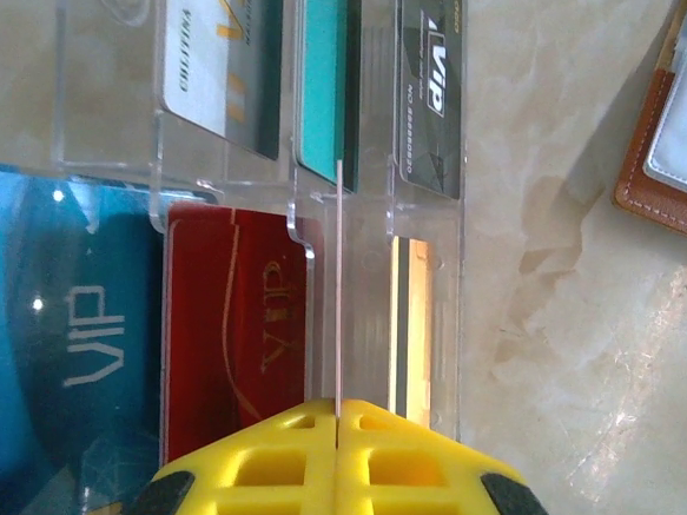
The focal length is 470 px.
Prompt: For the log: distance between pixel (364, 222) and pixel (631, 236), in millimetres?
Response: Approximately 113 mm.

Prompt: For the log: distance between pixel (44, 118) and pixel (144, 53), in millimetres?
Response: Approximately 53 mm.

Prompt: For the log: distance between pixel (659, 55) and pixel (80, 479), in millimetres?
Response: Approximately 231 mm.

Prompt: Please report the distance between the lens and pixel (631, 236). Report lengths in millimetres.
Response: Approximately 180 mm.

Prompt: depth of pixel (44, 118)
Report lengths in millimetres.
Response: Approximately 199 mm.

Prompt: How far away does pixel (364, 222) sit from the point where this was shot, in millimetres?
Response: Approximately 137 mm.

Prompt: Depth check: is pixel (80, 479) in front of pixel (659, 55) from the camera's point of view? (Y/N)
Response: Y.

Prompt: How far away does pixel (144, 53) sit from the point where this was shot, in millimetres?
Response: Approximately 196 mm.

